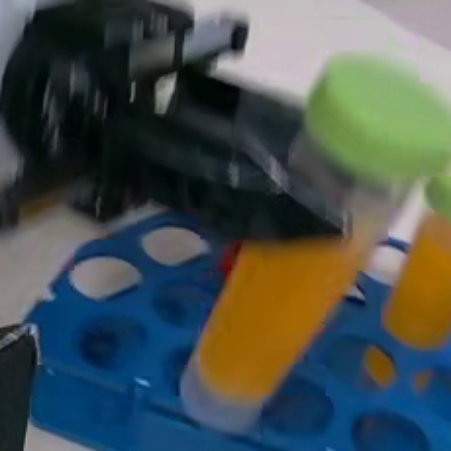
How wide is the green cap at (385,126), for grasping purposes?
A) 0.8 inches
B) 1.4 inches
B) 1.4 inches
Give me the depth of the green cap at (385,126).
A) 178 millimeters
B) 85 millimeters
A) 178 millimeters
